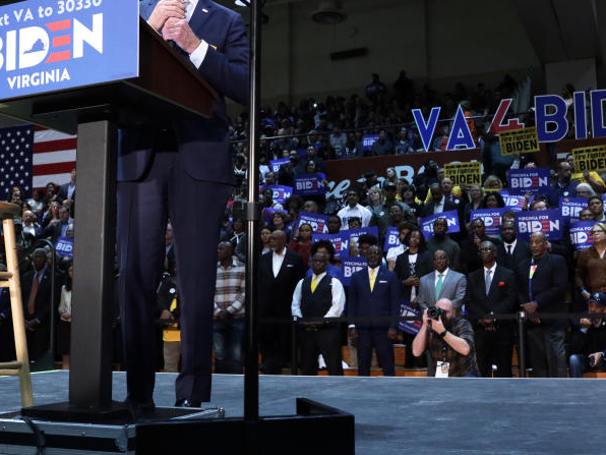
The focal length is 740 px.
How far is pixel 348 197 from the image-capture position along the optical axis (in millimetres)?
9733

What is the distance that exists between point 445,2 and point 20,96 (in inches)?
758

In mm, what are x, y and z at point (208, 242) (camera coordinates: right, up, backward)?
(-286, -46, -2291)

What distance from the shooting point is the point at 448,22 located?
1971cm

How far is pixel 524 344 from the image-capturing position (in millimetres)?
5649

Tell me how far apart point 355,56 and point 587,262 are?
1517cm

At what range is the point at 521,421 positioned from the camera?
239 centimetres

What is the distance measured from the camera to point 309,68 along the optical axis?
21.3m

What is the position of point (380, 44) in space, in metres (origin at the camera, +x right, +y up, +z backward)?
(2.18, 5.11, -20.41)

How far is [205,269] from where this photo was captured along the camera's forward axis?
2286 millimetres

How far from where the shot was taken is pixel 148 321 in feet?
7.53

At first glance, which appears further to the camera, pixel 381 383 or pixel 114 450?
pixel 381 383

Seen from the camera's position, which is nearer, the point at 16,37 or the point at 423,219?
the point at 16,37

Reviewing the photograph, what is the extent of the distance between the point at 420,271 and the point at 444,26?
47.3 ft

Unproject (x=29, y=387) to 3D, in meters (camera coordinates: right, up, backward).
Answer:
(-0.92, -0.54, -2.57)

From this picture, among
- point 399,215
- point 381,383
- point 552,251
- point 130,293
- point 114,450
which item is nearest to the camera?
point 114,450

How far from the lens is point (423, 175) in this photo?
10.8 metres

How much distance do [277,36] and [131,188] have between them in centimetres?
2030

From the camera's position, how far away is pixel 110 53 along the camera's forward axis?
1.84 metres

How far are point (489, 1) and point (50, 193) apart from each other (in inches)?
492

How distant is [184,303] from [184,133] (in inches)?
20.4

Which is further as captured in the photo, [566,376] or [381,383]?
[566,376]

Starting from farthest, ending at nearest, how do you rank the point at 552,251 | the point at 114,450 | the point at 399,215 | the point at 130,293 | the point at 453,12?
1. the point at 453,12
2. the point at 399,215
3. the point at 552,251
4. the point at 130,293
5. the point at 114,450
